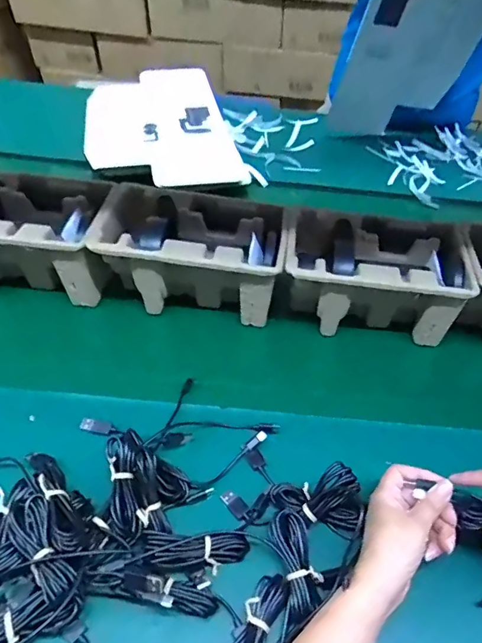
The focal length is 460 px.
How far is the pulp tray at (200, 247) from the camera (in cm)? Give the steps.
Endpoints: (87, 242), (283, 267)
Physical size: about 25.7 cm
Size in pixels = sqrt((283 - 87)^2 + (267 - 242)^2) = 198 px
Depth = focal length * physical size / size in pixels = 460 * 25.7 / 198 = 59.7 cm
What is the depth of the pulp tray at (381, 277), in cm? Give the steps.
Endpoints: (284, 268), (479, 290)
Physical size: about 25.4 cm
Size in pixels = sqrt((479 - 284)^2 + (290 - 268)^2) = 196 px
Depth = focal length * physical size / size in pixels = 460 * 25.4 / 196 = 59.6 cm
